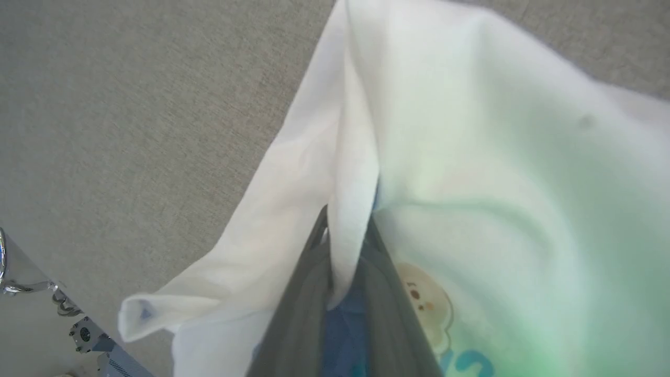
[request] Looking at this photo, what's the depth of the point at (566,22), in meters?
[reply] 0.093 m
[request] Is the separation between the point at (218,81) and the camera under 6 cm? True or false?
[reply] false
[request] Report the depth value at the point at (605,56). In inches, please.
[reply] 3.6 in
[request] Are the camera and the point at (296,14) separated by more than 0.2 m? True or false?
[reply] false
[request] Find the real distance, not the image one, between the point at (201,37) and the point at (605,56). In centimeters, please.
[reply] 17.3 cm
